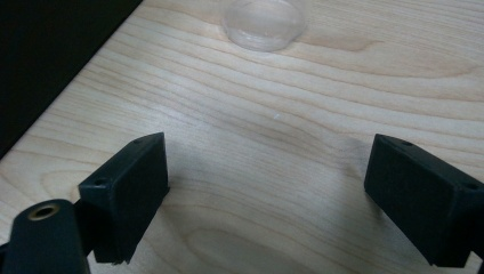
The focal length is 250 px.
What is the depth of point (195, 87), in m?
0.124
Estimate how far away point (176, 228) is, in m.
0.094
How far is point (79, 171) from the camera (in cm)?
10.4
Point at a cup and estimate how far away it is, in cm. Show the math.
Pixel: (264, 22)
Opposite edges: (222, 26), (306, 26)
Span in pixels = 306 - 222 = 84 px
True span ≈ 4.9 cm
Distance from the camera = focal length · true span / span in pixels = 250 · 4.9 / 84 = 14.6 cm
